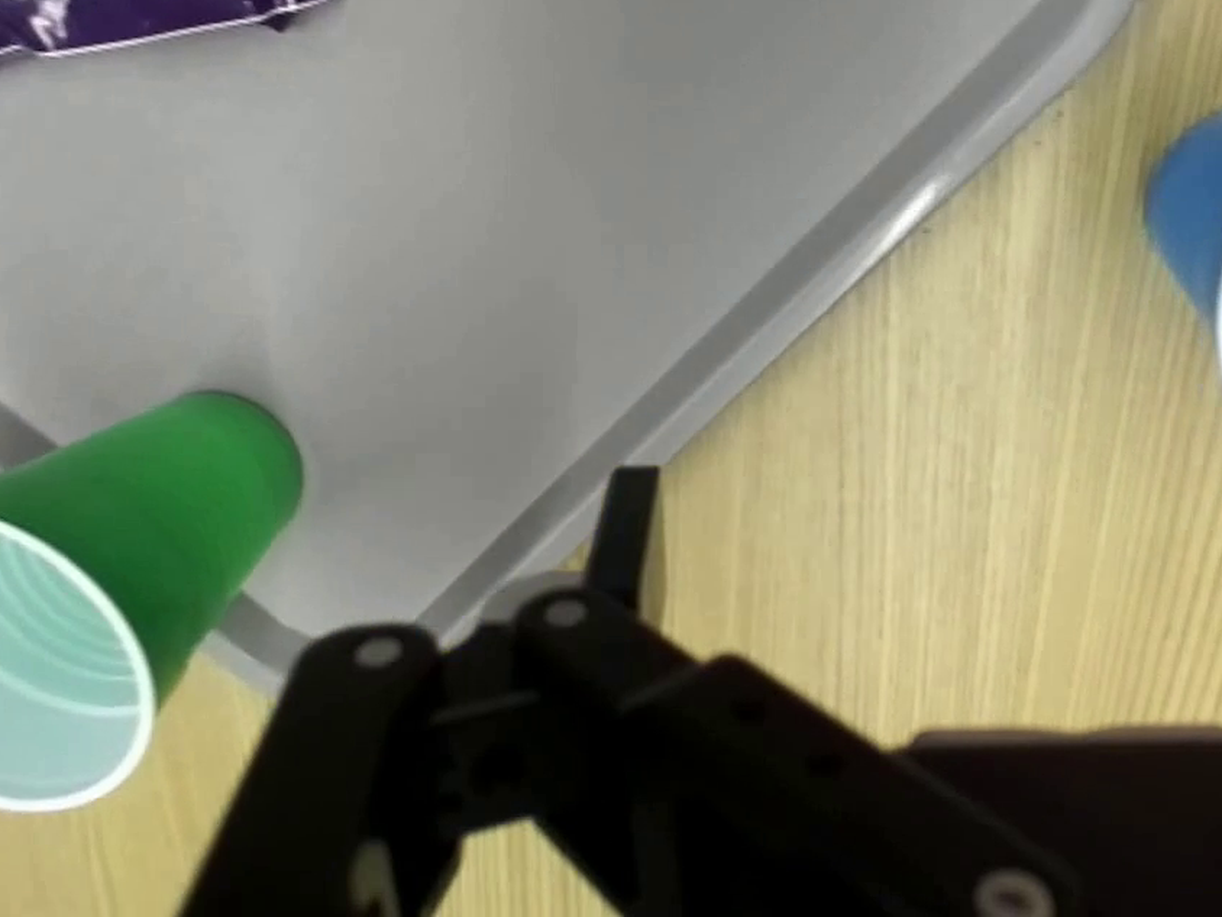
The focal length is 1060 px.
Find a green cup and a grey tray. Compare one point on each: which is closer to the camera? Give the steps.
Green cup: at (22, 596), depth ≈ 30.0 cm
Grey tray: at (472, 219), depth ≈ 34.3 cm
Compare the depths: 30.0 < 34.3
Closer to the camera: green cup
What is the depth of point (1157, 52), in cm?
31.0
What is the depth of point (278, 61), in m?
0.330
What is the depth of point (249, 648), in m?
0.391
